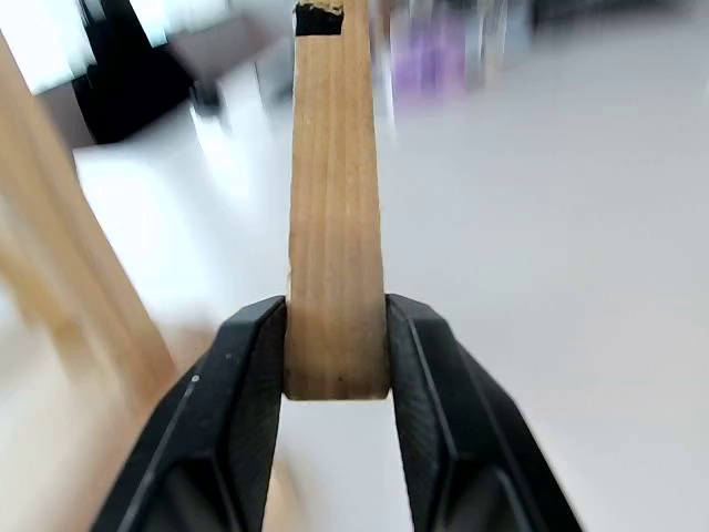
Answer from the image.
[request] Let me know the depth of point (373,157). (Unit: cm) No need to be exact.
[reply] Estimated at 11 cm.
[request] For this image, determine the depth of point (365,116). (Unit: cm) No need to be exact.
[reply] Roughly 12 cm.
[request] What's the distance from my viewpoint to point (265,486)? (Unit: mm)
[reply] Its depth is about 72 mm.
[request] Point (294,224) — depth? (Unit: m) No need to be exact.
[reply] 0.10 m from the camera.
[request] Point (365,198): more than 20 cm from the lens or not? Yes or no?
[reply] no
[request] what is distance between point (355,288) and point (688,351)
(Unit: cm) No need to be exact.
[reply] I'd say 21 cm.
